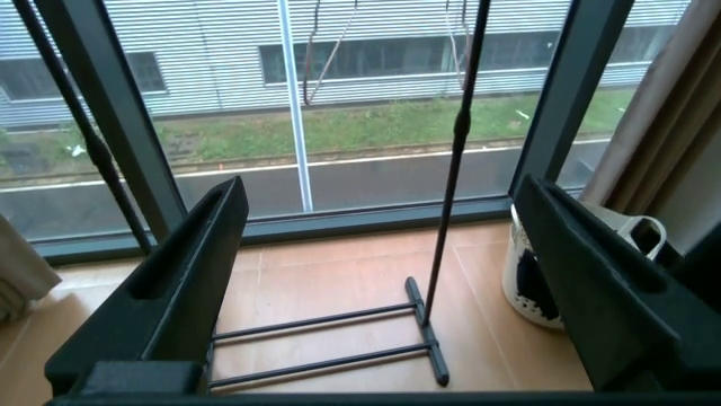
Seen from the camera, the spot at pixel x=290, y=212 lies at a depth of 1197mm.
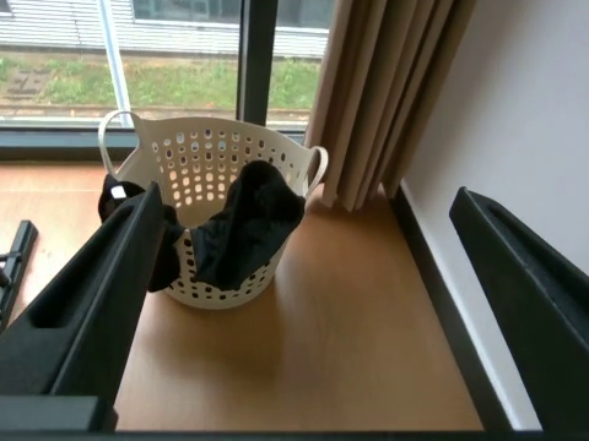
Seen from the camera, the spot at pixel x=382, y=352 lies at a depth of 933mm.
